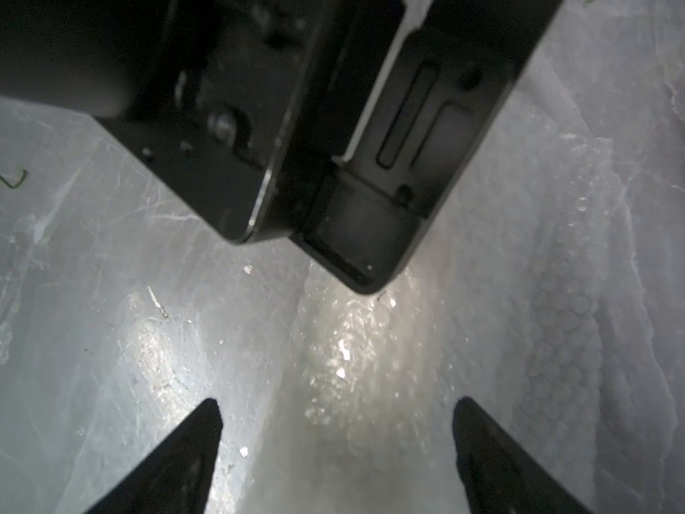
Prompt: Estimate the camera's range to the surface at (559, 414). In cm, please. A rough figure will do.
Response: roughly 19 centimeters

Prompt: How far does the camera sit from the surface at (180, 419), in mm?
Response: roughly 152 millimeters

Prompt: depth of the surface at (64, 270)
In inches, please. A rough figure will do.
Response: roughly 6 inches

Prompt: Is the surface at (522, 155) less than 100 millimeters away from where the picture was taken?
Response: no

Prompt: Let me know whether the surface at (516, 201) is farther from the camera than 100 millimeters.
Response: yes

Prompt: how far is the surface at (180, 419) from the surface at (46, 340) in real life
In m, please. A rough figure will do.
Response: roughly 0.08 meters

